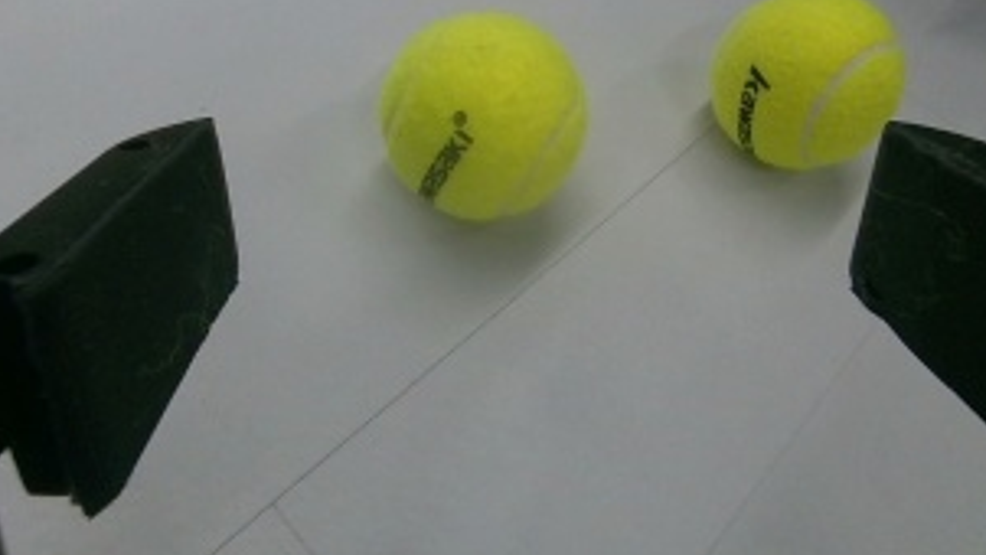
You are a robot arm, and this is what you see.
To pick up the tennis ball at (481, 99), how wide is it across? No need to be exact. Tell me briefly.

I'd estimate 6 cm.

For this image, determine the depth of the tennis ball at (481, 99). No need to be exact. Tell me briefly.

That's 20 cm.

